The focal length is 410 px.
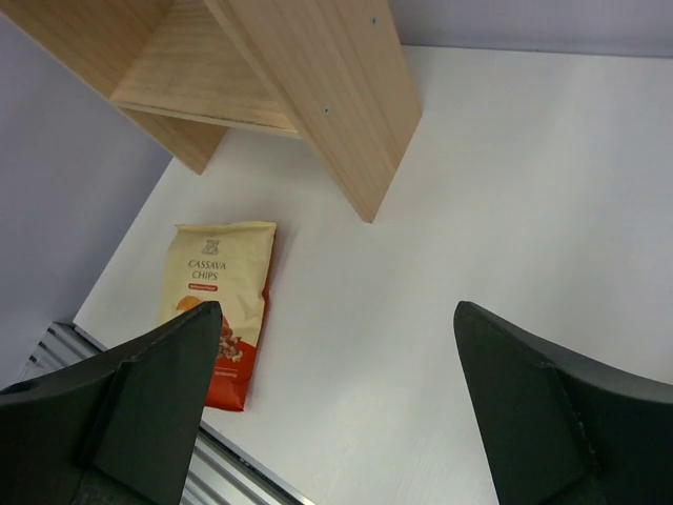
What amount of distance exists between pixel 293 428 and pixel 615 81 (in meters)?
0.634

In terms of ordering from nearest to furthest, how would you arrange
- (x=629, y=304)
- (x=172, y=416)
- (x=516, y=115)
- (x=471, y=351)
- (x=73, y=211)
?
(x=172, y=416) < (x=471, y=351) < (x=629, y=304) < (x=516, y=115) < (x=73, y=211)

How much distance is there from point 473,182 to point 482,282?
147 mm

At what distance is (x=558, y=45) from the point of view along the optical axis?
1.974 ft

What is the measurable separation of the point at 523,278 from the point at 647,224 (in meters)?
0.150

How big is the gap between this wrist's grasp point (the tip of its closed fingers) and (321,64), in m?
0.338

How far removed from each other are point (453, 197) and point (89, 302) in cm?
69.1

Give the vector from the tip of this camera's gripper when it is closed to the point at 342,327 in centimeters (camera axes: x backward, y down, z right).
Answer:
(-41.7, 7.7, 0.4)

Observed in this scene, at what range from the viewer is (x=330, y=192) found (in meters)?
0.662

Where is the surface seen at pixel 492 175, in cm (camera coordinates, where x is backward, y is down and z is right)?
(-56.7, -11.3, 21.0)

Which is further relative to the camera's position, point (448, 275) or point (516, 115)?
point (516, 115)

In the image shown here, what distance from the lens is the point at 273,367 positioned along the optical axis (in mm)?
583

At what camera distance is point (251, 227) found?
2.082 ft

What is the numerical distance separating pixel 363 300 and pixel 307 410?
0.536ft

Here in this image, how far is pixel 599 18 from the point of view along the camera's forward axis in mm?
540

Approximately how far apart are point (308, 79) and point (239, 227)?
0.299 metres

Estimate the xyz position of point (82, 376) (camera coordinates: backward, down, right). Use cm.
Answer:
(-8.2, 2.4, -5.2)

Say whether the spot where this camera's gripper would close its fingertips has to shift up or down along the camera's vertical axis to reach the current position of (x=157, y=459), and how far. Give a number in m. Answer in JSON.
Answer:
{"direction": "down", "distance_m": 0.029}

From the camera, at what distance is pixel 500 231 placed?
1.752 feet

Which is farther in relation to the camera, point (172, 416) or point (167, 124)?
point (167, 124)

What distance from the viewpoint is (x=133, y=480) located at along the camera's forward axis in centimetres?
8.7

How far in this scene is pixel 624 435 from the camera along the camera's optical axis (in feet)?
0.198

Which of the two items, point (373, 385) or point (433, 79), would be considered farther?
point (433, 79)

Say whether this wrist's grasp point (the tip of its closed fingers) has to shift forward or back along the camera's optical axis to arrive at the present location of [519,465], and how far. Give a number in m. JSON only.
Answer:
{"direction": "back", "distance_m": 0.054}

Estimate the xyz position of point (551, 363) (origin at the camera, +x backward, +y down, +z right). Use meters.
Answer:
(-0.087, 0.023, 0.045)

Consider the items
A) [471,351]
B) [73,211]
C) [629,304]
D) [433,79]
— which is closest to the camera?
[471,351]

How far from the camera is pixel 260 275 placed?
0.610m
